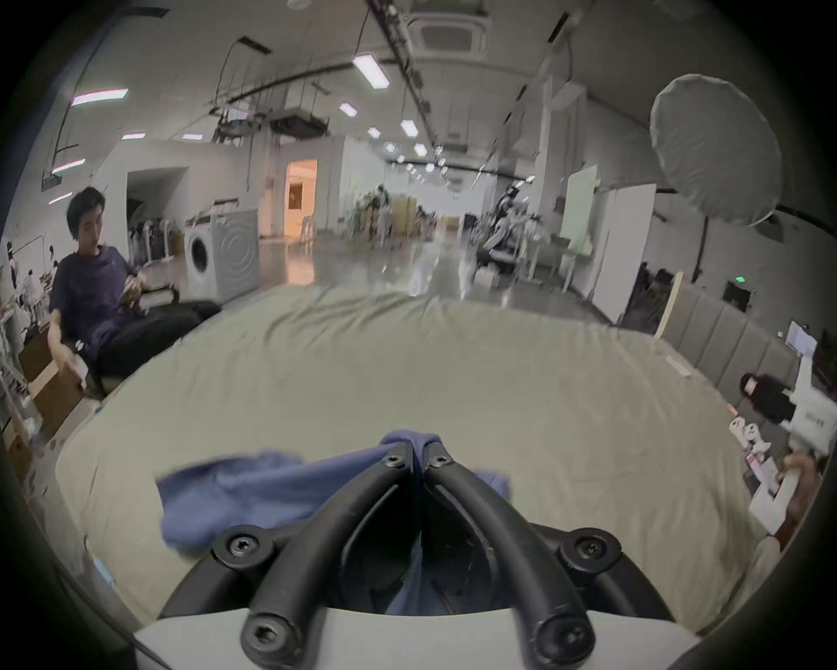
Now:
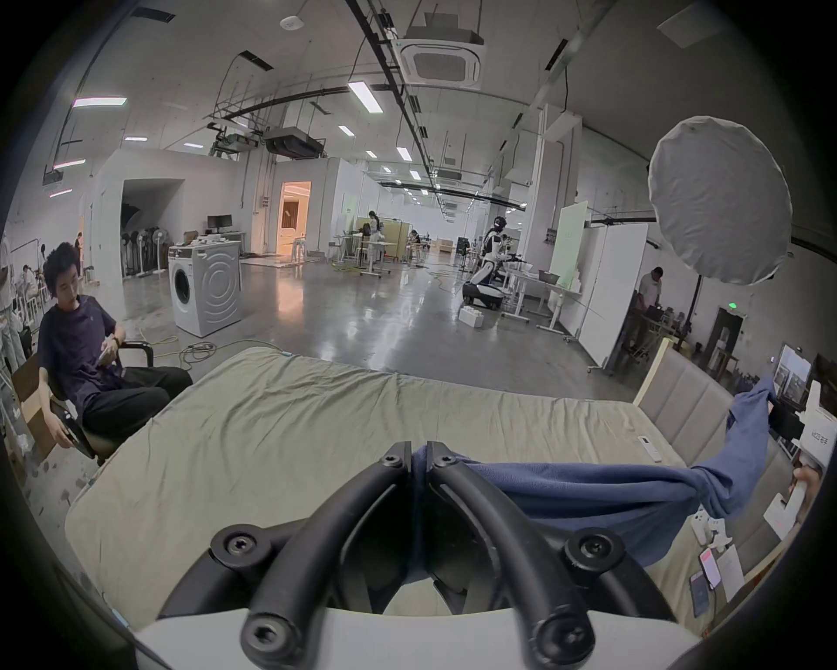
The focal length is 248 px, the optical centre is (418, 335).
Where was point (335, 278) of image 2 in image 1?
[345, 254]
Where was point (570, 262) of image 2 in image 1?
[580, 227]
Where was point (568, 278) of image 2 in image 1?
[579, 242]
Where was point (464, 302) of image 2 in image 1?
[479, 266]
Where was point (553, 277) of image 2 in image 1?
[565, 240]
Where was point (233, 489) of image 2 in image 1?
[280, 383]
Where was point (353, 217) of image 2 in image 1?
[360, 194]
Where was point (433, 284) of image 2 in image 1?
[442, 258]
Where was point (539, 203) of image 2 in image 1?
[547, 171]
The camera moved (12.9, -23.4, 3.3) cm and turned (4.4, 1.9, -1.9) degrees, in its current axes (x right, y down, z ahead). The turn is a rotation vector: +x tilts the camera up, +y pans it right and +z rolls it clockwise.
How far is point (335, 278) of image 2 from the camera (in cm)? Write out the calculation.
Same point in image 1: (345, 254)
Lens distortion: small
With the camera's turn undone = (345, 254) rotated by (-4.4, -1.9, 1.9) degrees = (340, 271)
Disparity in y = 271 − 278 = -7 px, too small to triangulate
Estimated depth ≈ 447.9 cm
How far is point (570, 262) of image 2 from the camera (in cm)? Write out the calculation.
Same point in image 1: (580, 227)
Lens distortion: too large to triangulate
Estimated depth ≈ 329.6 cm
